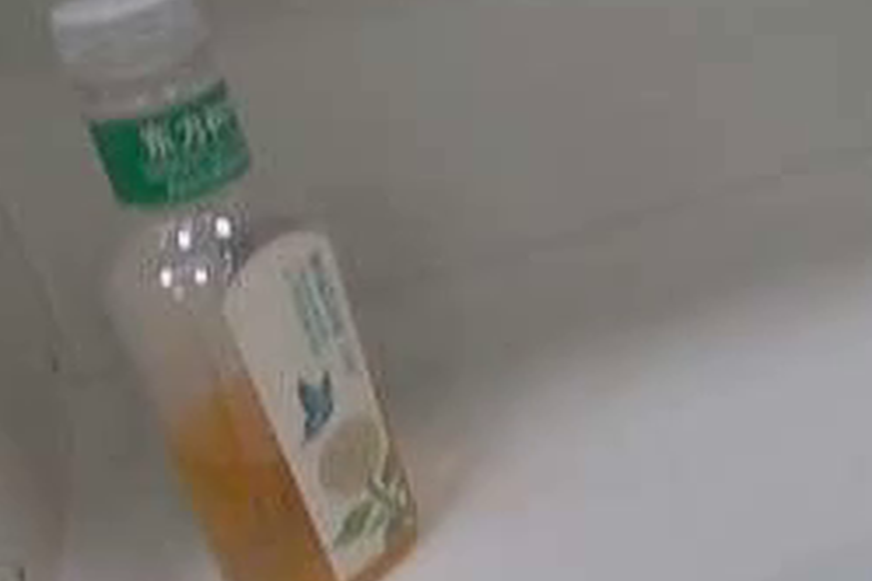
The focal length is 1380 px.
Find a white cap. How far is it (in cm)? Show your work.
Location: (131, 29)
Edges: (57, 51), (198, 11)
Apparent size = sqrt((198 - 57)**2 + (51 - 11)**2) = 147 px
Physical size ~ 4.0 cm
Distance = focal length * physical size / apparent size = 1380 * 4.0 / 147 = 37.6 cm
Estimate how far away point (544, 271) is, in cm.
65.5
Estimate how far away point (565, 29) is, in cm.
63.5
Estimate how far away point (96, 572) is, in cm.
51.0
